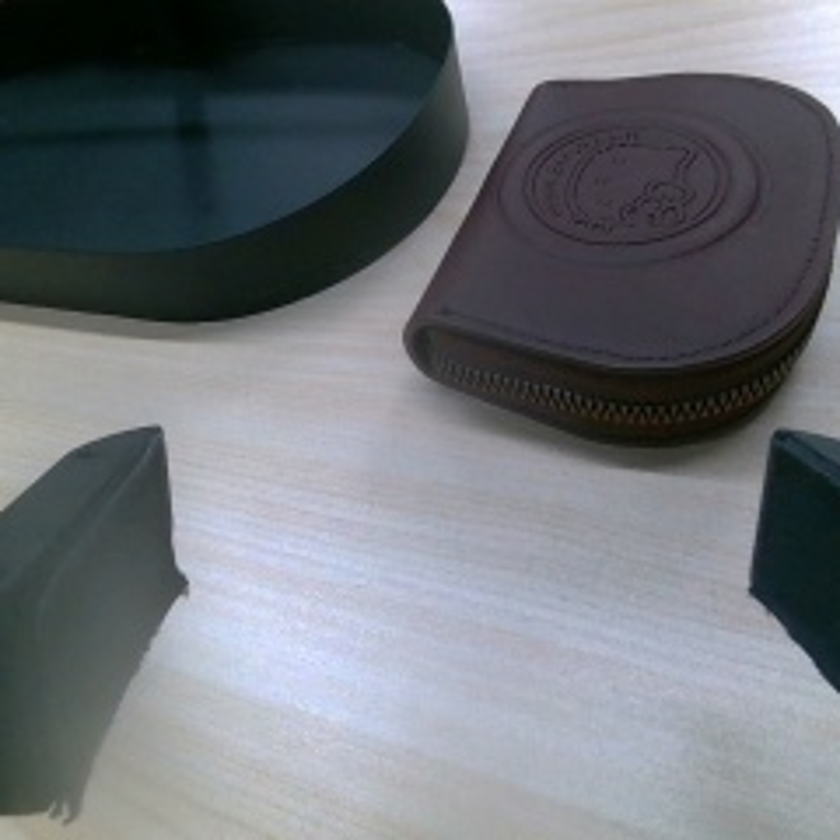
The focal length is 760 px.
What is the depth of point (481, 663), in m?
0.153
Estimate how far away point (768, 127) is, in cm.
18.4
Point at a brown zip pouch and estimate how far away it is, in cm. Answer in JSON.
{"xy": [614, 316], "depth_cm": 16.2}
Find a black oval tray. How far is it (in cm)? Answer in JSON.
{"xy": [145, 159], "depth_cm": 29.2}
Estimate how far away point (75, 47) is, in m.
0.355
